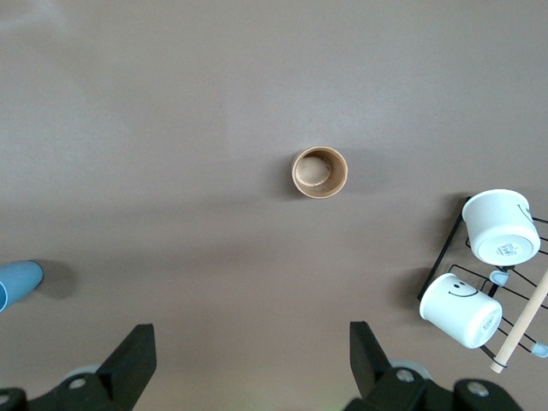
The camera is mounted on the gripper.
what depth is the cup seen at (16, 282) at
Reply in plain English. The cup seen at (16, 282) lies at roughly 57.7 centimeters from the camera.
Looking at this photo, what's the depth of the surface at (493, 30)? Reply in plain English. The depth of the surface at (493, 30) is 56.2 centimeters.
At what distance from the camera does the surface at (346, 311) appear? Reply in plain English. The camera is separated from the surface at (346, 311) by 65.6 centimeters.
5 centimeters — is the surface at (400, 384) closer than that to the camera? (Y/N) N
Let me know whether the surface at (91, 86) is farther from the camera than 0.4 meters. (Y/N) Y
